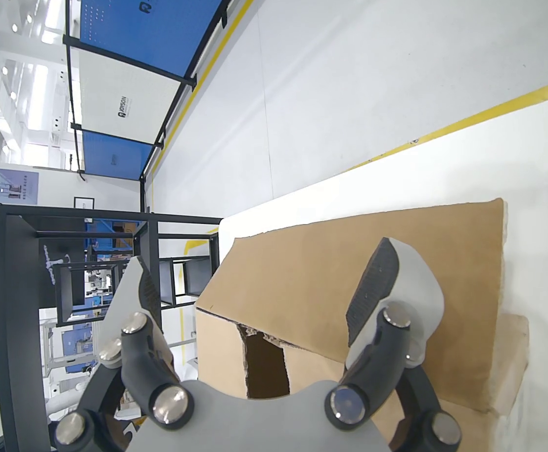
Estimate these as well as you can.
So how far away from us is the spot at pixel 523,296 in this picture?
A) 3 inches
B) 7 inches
B
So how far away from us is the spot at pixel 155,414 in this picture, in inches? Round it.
2 inches.
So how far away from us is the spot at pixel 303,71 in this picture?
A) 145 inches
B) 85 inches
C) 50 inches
C
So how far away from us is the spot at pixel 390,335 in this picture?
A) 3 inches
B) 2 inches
A
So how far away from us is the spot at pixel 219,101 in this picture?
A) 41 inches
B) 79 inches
B
